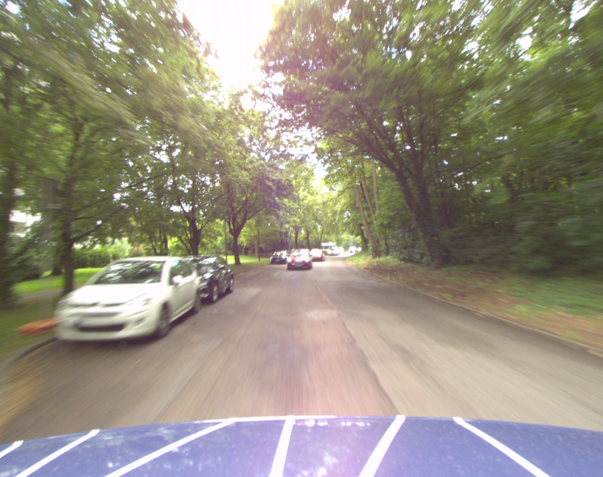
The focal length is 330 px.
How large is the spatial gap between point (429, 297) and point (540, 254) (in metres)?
3.82

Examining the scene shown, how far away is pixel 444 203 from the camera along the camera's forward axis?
18161 millimetres

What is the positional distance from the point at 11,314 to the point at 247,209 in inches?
950

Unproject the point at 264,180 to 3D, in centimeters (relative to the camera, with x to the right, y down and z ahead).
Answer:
(-230, -358, 2023)

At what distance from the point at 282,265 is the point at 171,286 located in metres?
27.3

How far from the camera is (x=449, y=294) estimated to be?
35.1ft

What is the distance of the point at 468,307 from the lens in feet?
28.9

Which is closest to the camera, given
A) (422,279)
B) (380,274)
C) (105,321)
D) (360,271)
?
(105,321)

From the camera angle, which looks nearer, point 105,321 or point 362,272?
point 105,321

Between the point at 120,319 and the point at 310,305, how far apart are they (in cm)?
588

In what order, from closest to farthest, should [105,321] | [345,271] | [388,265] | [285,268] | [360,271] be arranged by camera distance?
[105,321]
[388,265]
[360,271]
[345,271]
[285,268]

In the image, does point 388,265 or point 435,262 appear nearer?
point 435,262

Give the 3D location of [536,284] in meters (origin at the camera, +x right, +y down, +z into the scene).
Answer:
(6.66, 1.31, 9.44)

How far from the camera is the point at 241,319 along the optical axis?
7944 mm

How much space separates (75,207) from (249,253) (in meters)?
60.1

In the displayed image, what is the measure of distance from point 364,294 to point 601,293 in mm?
6523

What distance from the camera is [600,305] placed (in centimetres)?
660

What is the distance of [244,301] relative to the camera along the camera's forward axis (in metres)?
11.0

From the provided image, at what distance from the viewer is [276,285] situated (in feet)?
52.1

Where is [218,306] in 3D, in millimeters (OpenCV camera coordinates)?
(-2634, 2162, 10109)

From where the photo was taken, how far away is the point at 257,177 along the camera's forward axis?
19.9m

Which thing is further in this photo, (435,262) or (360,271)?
(360,271)

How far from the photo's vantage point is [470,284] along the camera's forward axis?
1131cm
